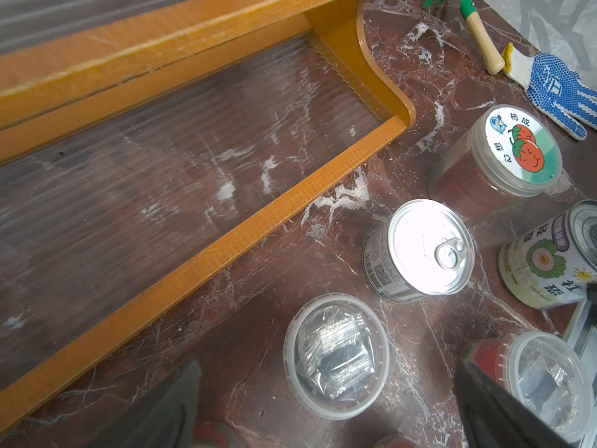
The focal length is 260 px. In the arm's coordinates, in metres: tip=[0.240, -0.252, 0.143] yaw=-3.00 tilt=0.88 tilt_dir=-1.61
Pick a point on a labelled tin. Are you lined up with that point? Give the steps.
Labelled tin: pixel (417, 256)
Where the gripper would land if lowered straight down: (300, 363)
Error right in the picture: about 0.091 m
Error up in the picture: about 0.069 m
Picture right, in the arm's axes = (cos(yaw), sin(yaw)) = (cos(-3.00), sin(-3.00)) = (-0.990, -0.141)
Picture up, in the arm's axes = (-sin(yaw), cos(yaw)) = (0.141, -0.990)
Move = error right * picture right + error up * picture up = 0.091 * (-0.990, -0.141) + 0.069 * (0.141, -0.990) = (-0.080, -0.081) m
New position = tip + move = (0.240, -0.252) + (-0.080, -0.081) = (0.160, -0.333) m
Length of the move = sqrt((-0.080)^2 + (-0.081)^2) = 0.114 m
Lined up (within 0.02 m)? 0.114 >= 0.02, so no
